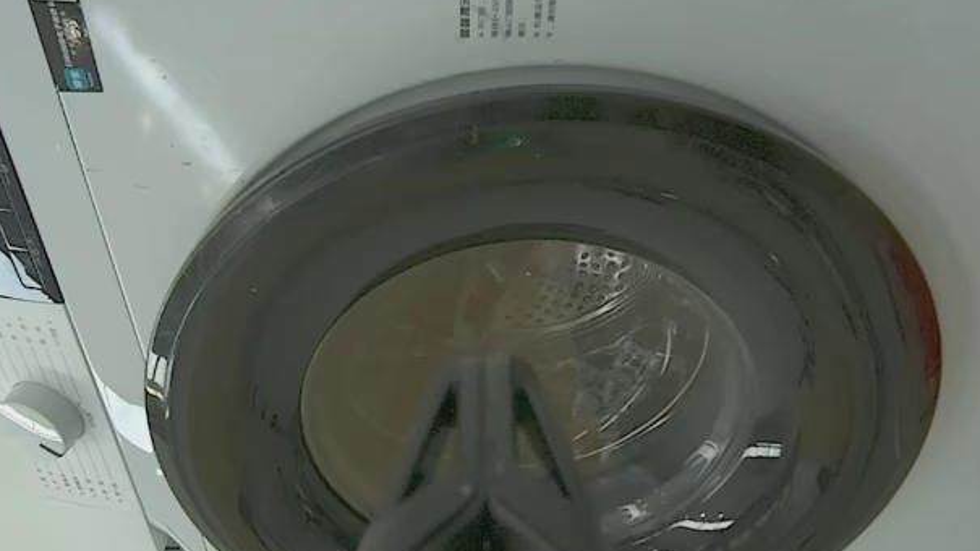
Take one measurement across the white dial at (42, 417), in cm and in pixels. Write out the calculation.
Actual size ≈ 5.3 cm
Edge pixels: (7, 394), (76, 440)
Size in the image = √((76 - 7)² + (440 - 394)²) = 83 px
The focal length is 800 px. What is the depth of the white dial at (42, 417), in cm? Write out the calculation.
Depth = focal length · actual size / size in the image = 800 · 5.3 / 83 = 51.1 cm
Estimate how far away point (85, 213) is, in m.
0.45
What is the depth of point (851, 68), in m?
0.40
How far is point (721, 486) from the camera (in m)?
0.59
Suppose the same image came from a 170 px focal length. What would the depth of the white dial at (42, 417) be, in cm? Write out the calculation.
Depth = focal length · actual size / size in the image = 170 · 5.3 / 83 = 10.9 cm
